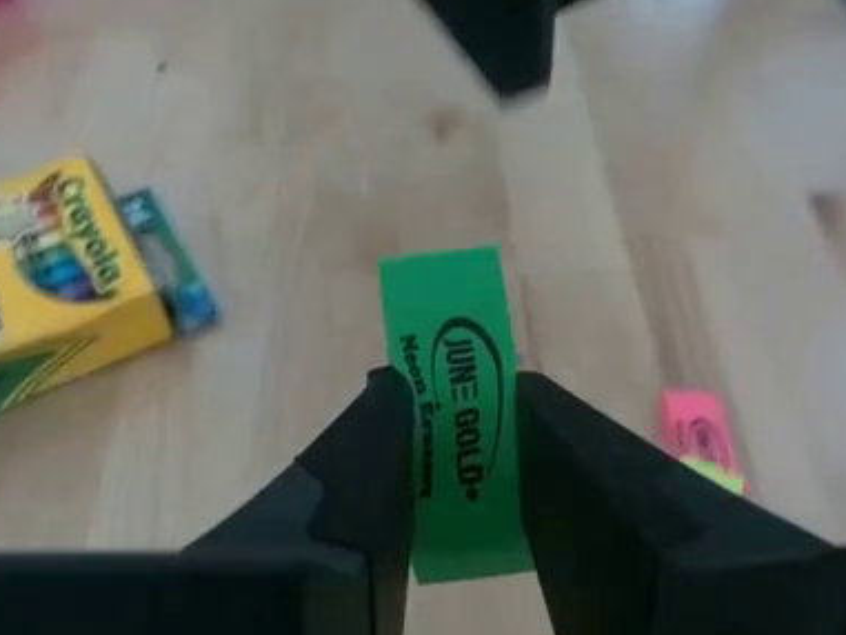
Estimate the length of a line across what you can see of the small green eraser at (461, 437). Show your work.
Actual size ≈ 4.7 cm
Edges: (440, 252), (478, 579)
Apparent size = √((478 − 440)² + (579 − 252)²) = 329 px
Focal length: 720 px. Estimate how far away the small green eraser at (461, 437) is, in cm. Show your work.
Depth = focal length × actual size / apparent size = 720 × 4.7 / 329 = 10.3 cm
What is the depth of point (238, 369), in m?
0.242
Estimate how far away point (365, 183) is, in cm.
30.0
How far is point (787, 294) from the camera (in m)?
0.288
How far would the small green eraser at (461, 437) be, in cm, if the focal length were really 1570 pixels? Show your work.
Depth = focal length × actual size / apparent size = 1570 × 4.7 / 329 = 22.4 cm
